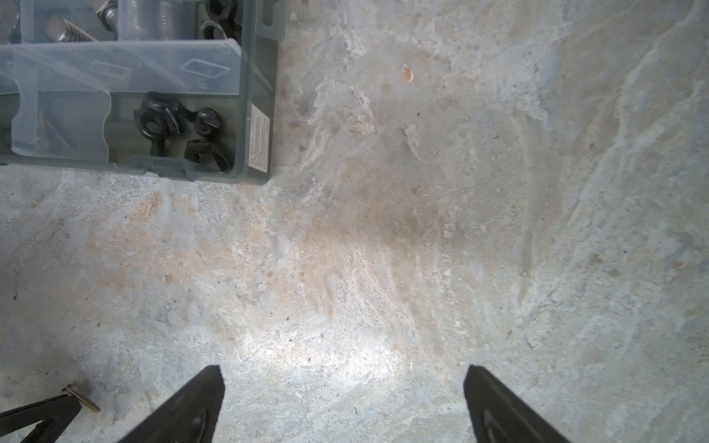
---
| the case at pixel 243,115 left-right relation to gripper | Left |
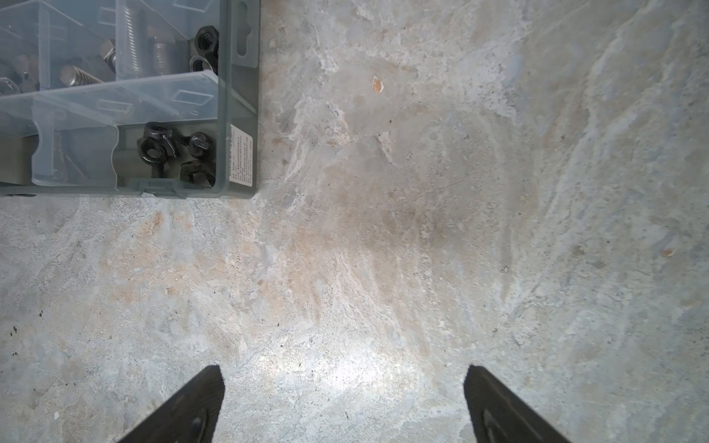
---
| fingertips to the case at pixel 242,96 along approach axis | 5 inches |
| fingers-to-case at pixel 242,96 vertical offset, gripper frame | Up: 4 inches |
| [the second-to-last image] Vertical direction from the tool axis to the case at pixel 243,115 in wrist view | Up |
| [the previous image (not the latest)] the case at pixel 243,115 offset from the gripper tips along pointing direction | 4 inches |
